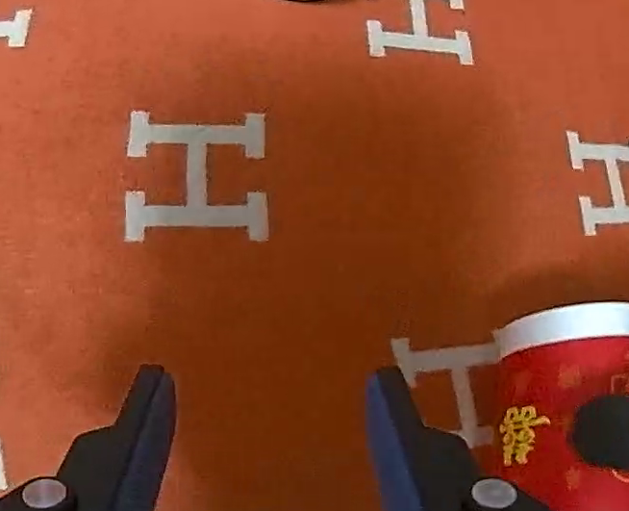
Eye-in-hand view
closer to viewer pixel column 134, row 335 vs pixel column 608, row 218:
pixel column 134, row 335
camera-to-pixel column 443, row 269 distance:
0.207 meters
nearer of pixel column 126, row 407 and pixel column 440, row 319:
pixel column 126, row 407
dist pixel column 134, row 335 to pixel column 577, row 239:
0.173 meters
